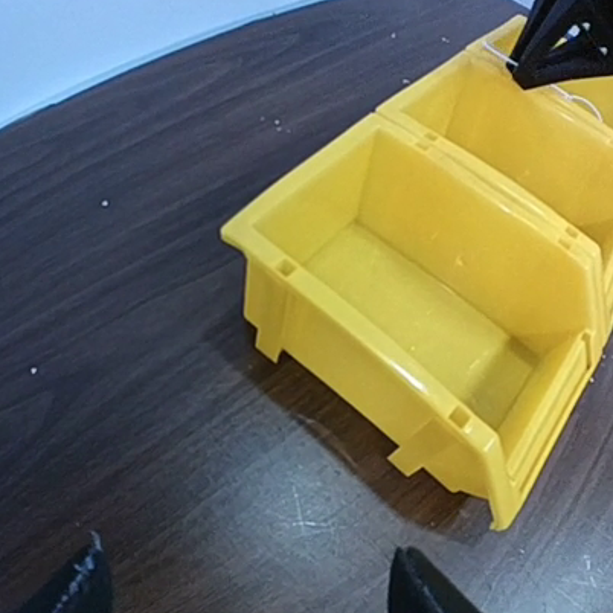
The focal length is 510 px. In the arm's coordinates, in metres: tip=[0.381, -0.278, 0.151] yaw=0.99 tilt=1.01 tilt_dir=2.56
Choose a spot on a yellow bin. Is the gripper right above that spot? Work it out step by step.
Yellow bin: pixel (439, 298)
Going straight down, the gripper lands at: (249, 594)
Error right in the image: about 0.112 m
Error up in the image: about 0.157 m
Image right, in the arm's axes = (cos(yaw), sin(yaw)) = (cos(0.99), sin(0.99)) = (0.549, 0.836)
Image up, in the arm's axes = (-sin(yaw), cos(yaw)) = (-0.836, 0.549)
Move = error right * image right + error up * image up = 0.112 * (0.549, 0.836) + 0.157 * (-0.836, 0.549) = (-0.070, 0.180) m
Goal = tip + move = (0.381, -0.278) + (-0.070, 0.180) = (0.311, -0.098) m
Distance to move = sqrt((-0.070)^2 + 0.180^2) = 0.193 m
Lined up (within 0.02 m)? 0.193 >= 0.02, so no
